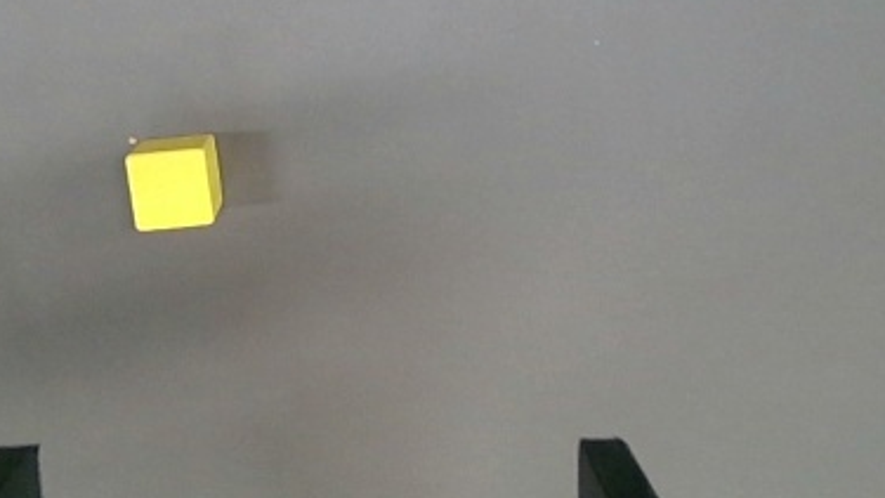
**From the tips of the fingers, how far forward along the approach axis is the yellow block at 173,171? [m]**
0.390 m

**Relative to my fingertips, how far to the side is the yellow block at 173,171? [m]**
0.105 m to the left

